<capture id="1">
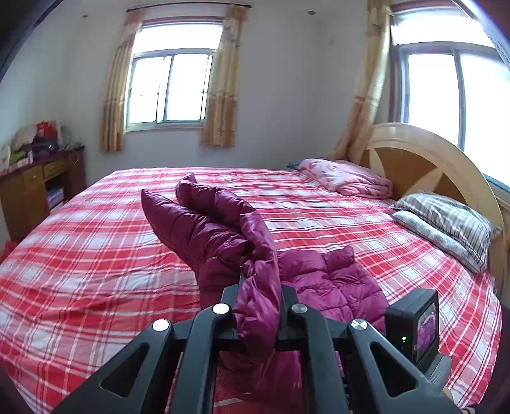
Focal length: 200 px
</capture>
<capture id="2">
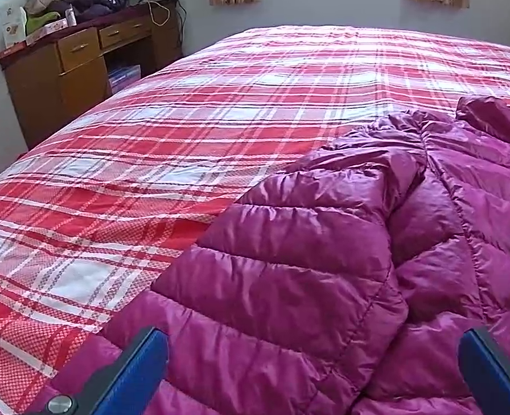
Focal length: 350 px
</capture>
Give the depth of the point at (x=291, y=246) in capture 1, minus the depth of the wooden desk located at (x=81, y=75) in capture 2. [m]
-1.053 metres

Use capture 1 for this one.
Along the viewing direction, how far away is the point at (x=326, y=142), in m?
Approximately 2.108 metres

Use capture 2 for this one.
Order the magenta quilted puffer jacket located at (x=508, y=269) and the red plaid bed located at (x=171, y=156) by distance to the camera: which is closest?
The magenta quilted puffer jacket

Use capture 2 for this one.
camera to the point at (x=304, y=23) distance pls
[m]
Approximately 2.002 metres

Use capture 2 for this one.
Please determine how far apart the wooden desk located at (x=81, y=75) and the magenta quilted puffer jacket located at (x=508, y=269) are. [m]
Approximately 1.870 metres

